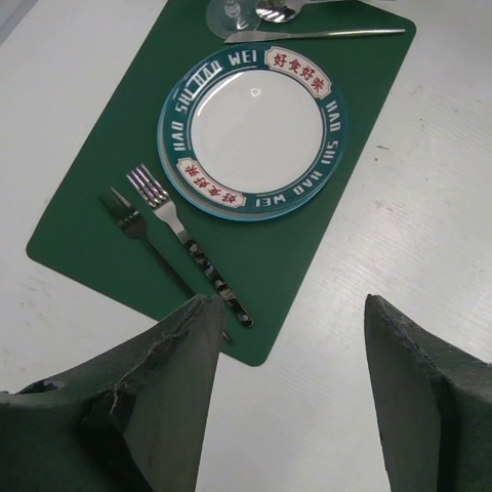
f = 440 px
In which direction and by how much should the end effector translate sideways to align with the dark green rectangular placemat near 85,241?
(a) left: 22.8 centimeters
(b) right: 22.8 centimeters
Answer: a
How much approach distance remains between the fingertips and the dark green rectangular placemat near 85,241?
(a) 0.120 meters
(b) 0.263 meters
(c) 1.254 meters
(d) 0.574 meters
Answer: b
